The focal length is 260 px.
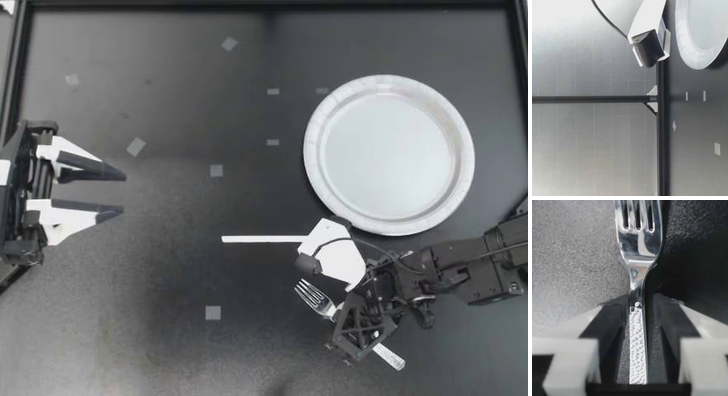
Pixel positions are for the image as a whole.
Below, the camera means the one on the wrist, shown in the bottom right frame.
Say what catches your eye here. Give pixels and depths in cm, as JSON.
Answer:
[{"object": "fork", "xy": [638, 261], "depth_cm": 13.2}]

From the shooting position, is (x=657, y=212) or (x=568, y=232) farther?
(x=568, y=232)

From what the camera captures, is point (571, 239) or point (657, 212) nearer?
point (657, 212)

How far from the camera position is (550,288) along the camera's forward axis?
16.7 cm

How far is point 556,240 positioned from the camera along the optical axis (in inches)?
5.91

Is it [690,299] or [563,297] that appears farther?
[563,297]

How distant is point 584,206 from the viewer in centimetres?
13.7

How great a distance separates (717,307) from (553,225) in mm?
101

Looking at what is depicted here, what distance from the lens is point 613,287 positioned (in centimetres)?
15.2

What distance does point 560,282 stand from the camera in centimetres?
16.1

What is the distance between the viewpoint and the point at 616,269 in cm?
14.7

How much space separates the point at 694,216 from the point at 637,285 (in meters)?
0.044

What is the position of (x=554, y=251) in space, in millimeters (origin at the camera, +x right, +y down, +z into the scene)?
(-43, -27, 152)

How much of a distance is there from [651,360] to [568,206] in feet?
0.333

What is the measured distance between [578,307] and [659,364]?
2.45 inches

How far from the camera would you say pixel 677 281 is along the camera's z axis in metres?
0.140

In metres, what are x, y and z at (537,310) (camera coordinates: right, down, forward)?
(-0.063, 0.009, 0.179)

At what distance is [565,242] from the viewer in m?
0.149
